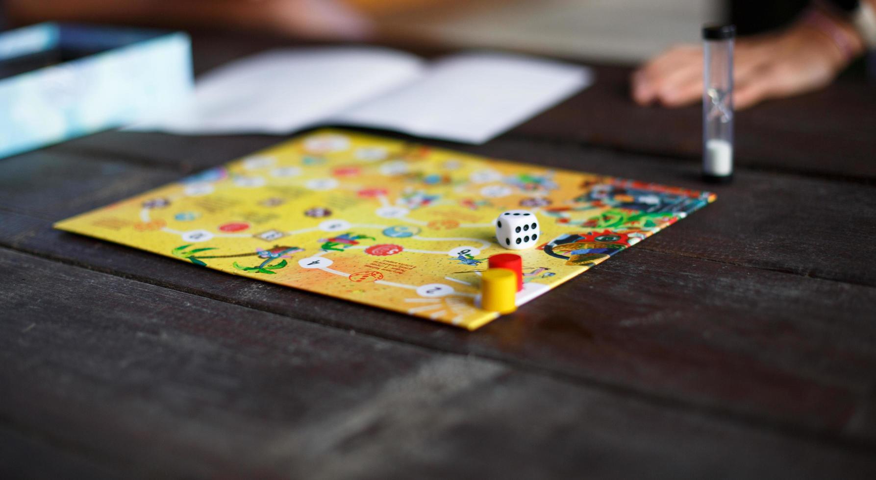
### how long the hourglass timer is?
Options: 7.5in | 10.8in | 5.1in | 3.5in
3.5in

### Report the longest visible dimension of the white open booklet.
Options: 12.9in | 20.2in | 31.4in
12.9in

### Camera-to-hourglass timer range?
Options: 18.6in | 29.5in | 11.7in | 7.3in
29.5in

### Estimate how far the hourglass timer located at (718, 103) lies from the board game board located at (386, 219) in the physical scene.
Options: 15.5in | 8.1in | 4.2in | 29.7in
8.1in

